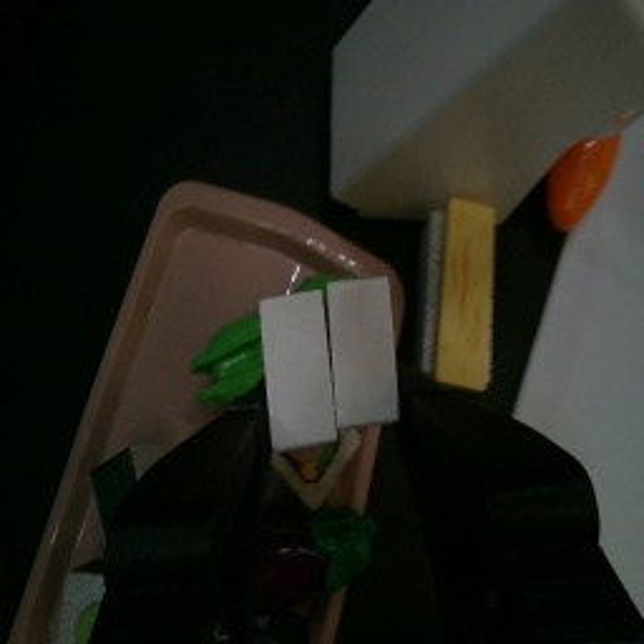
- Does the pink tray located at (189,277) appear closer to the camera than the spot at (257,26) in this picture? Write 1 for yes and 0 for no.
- 1
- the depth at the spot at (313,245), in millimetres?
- 261 mm
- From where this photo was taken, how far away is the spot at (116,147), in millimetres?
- 281 mm
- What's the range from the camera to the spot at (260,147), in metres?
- 0.288 m
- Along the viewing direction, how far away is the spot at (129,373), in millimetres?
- 246 mm
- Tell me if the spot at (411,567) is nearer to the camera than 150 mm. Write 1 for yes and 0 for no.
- 0
